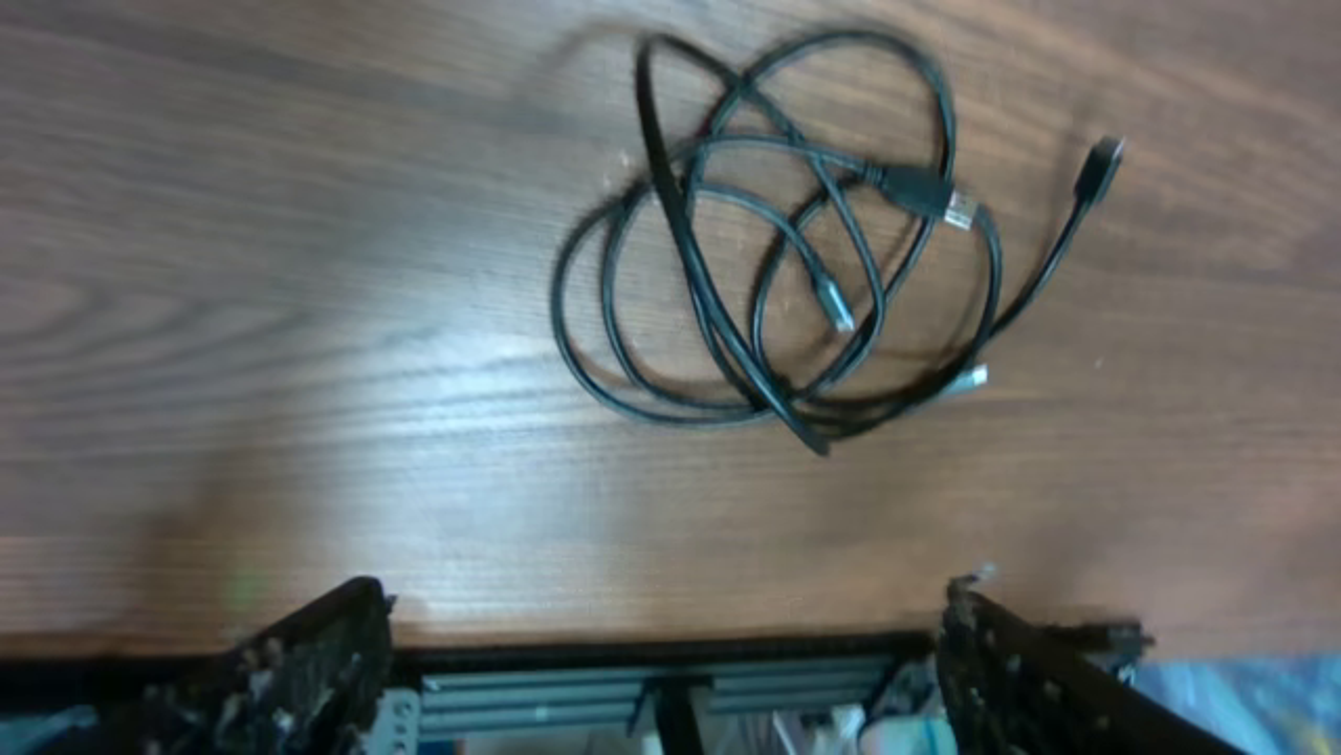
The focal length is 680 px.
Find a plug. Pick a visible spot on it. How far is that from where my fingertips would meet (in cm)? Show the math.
Where the fingertips would meet: at (666, 619), depth ≈ 9.5 cm
Plug: at (1105, 154), depth ≈ 26.7 cm
Forward = object depth − fingertip depth = 26.7 − 9.5 = 17.2 cm
Right of the fingertips ≈ 17.2 cm
Down from the fingertips ≈ -12.2 cm
Distance = √(forward² + right² + down²) = √(17.2² + 17.2² + (-12.2)²) = 27.2 cm
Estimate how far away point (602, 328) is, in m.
0.29
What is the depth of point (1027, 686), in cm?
7.2
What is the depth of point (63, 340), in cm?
24.3
